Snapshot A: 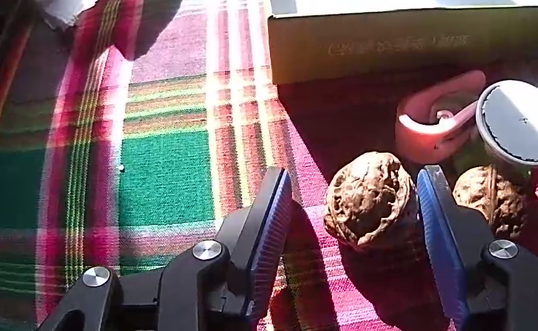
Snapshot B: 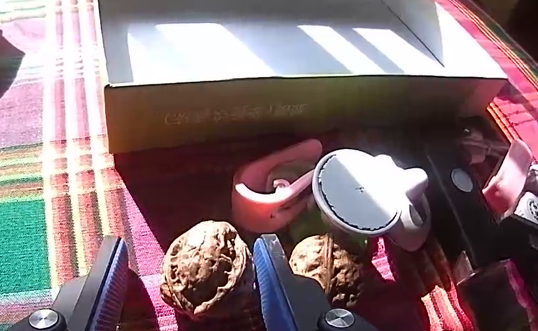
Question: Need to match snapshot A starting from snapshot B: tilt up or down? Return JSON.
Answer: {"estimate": "down"}

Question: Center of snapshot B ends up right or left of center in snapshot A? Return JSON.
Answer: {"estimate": "right"}

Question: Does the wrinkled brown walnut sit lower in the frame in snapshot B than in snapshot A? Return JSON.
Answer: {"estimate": "yes"}

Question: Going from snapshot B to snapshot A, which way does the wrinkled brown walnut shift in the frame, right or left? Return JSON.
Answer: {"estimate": "right"}

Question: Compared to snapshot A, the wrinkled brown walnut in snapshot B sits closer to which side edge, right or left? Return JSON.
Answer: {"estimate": "left"}

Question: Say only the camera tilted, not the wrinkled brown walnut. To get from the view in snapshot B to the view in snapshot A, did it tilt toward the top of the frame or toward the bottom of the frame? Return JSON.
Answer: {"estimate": "toward the bottom of the frame"}

